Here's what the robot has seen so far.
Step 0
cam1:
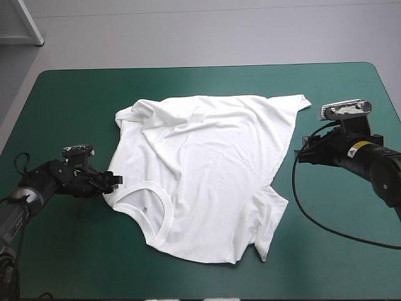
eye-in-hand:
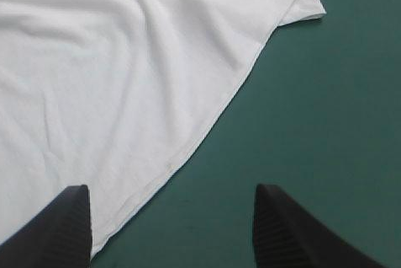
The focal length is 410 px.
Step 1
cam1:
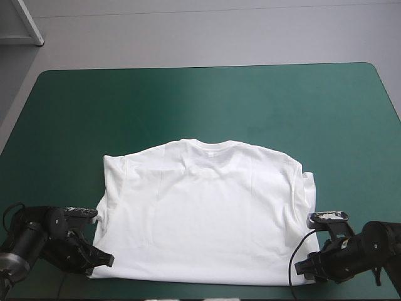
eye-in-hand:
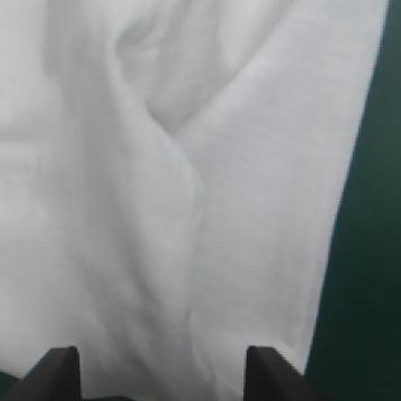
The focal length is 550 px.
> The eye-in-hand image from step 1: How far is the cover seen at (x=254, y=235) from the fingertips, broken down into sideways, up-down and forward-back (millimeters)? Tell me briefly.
The fingertips need to go 24 mm to the right, 27 mm up and 25 mm forward.
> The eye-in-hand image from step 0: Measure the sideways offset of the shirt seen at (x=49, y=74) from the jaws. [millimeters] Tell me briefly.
About 117 mm to the left, I think.
